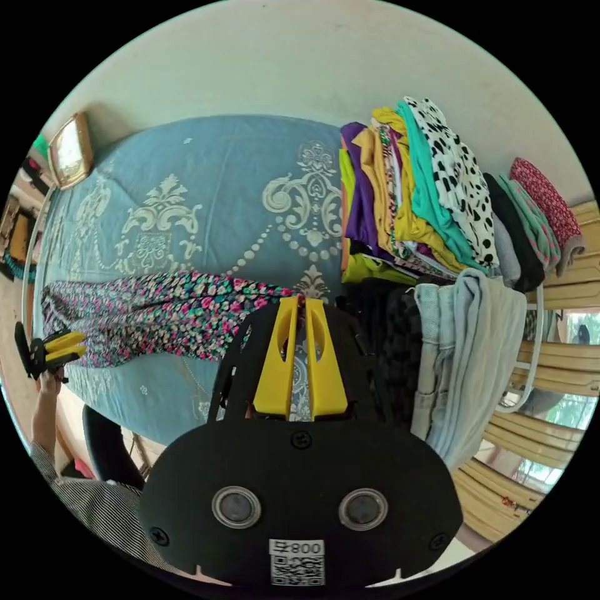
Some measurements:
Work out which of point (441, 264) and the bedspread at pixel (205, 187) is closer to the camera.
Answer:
point (441, 264)
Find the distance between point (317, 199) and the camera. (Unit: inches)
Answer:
16.7 inches
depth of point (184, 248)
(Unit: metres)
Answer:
0.380 metres
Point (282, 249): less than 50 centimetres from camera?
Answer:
yep
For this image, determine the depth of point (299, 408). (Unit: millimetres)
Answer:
421 millimetres
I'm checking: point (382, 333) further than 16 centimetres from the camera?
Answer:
yep
